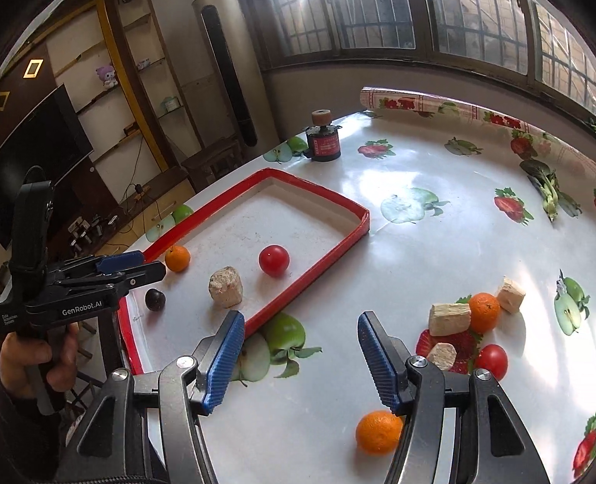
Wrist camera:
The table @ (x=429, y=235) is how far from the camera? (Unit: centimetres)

approx. 25.0 cm

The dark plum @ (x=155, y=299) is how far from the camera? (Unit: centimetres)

approx. 23.7 cm

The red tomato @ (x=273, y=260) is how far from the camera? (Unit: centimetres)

approx. 23.8 cm

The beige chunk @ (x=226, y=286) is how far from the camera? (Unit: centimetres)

approx. 22.3 cm

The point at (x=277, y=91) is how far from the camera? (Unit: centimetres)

approx. 180.6 cm

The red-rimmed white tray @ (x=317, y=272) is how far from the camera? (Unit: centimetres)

approx. 22.8 cm

